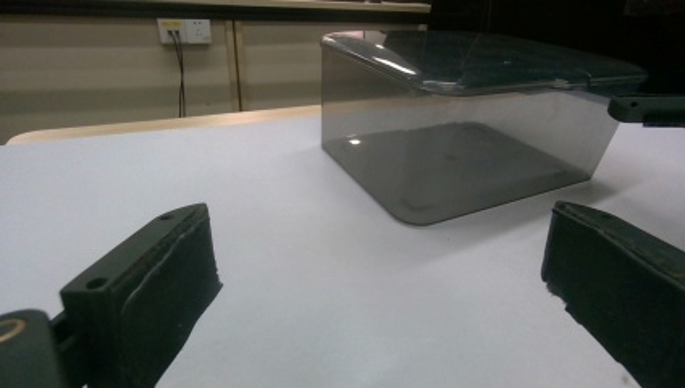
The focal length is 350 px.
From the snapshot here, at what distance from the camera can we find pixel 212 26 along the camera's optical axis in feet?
4.22

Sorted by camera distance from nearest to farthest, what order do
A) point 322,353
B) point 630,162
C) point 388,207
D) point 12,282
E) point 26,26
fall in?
point 322,353
point 12,282
point 388,207
point 630,162
point 26,26

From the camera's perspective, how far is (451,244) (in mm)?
235

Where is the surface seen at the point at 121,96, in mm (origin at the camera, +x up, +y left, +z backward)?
(355, 798, -1257)

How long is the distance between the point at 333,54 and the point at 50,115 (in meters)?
1.35

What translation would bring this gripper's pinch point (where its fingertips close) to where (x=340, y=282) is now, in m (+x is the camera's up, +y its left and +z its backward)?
(-0.043, 0.011, -0.087)

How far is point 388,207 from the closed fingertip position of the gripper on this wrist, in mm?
149

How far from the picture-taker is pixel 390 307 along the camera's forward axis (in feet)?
0.61

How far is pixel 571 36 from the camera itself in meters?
1.21

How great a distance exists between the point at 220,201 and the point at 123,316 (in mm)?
213

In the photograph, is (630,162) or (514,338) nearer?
(514,338)

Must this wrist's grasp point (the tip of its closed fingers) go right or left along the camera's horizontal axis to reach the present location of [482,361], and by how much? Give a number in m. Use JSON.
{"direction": "right", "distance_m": 0.056}

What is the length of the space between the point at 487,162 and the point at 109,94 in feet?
4.60

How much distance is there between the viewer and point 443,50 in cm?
27.1

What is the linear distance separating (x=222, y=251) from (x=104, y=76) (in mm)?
1316

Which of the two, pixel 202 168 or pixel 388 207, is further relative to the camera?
pixel 202 168

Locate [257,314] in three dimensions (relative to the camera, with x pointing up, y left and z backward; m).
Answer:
(-0.061, 0.044, -0.179)

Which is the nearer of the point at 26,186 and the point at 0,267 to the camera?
the point at 0,267

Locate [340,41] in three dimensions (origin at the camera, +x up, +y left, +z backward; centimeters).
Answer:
(12.4, 0.3, -28.4)

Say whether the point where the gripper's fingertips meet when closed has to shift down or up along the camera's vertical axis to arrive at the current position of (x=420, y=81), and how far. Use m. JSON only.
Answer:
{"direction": "up", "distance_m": 0.073}

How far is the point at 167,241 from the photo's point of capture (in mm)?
71

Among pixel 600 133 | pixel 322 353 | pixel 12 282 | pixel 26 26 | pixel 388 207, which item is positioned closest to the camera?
pixel 322 353

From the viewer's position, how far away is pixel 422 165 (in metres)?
0.22

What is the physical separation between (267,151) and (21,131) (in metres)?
1.31

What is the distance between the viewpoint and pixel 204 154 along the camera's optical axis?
1.060ft

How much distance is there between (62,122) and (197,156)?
1.25 m

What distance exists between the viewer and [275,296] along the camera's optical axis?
0.620 feet
